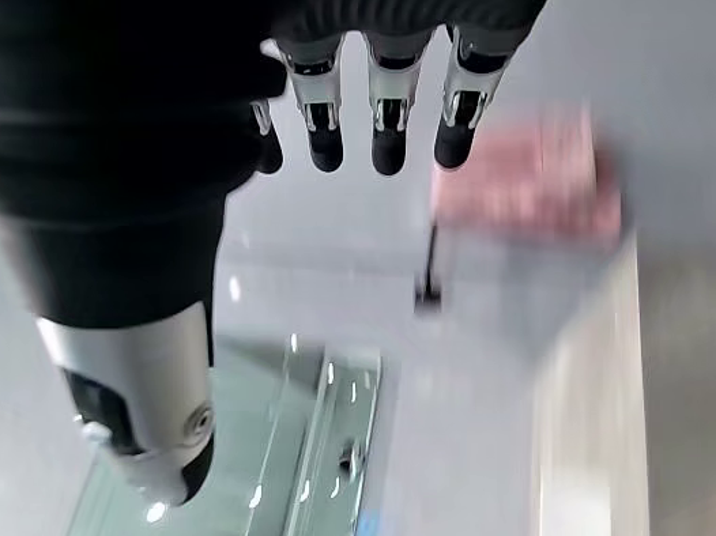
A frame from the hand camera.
[request] Between point (x=193, y=474) and point (x=119, y=271), which is nearer the lens?
[reply] point (x=119, y=271)
[request] Between point (x=159, y=402) and point (x=414, y=389), which is nearer the lens?
[reply] point (x=159, y=402)
[request] Between point (x=432, y=276) and point (x=196, y=248), which is nearer the lens?
[reply] point (x=196, y=248)
[request] Estimate the distance from the camera to point (x=482, y=200). I need it in mm. Digits only.
[reply] 860
[request] I'd like to know the distance between point (x=119, y=271) and point (x=159, y=402). I need it in mm. Digits only.
[reply] 25
[request] Could you tell me how far apart point (x=193, y=474) and point (x=196, y=248) really are, in mm? Digits only.
[reply] 47
